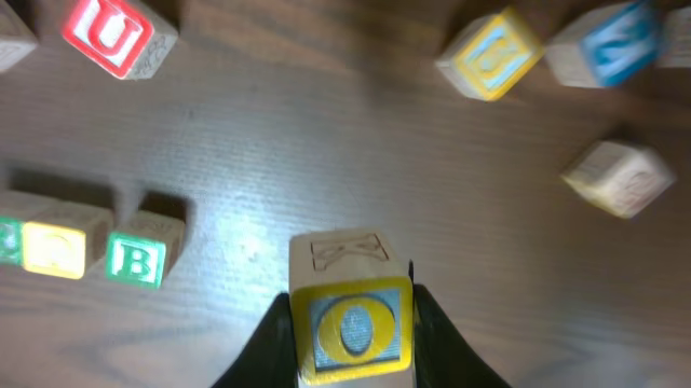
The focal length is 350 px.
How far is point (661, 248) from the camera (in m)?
0.247
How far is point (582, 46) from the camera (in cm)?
16.8
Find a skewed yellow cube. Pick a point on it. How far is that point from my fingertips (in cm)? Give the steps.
Where the fingertips would meet: at (341, 320), depth ≈ 9.5 cm
Skewed yellow cube: at (351, 285), depth ≈ 8.4 cm
Forward = object depth - fingertip depth = 8.4 - 9.5 = -1.1 cm
Right of the fingertips ≈ 0.2 cm
Down from the fingertips ≈ -1.3 cm
Straight-line distance = √(forward² + right² + down²) = √((-1.1)² + 0.2² + (-1.3)²) = 1.7 cm
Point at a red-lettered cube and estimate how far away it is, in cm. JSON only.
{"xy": [113, 30], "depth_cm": 15.3}
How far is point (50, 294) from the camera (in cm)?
23.1
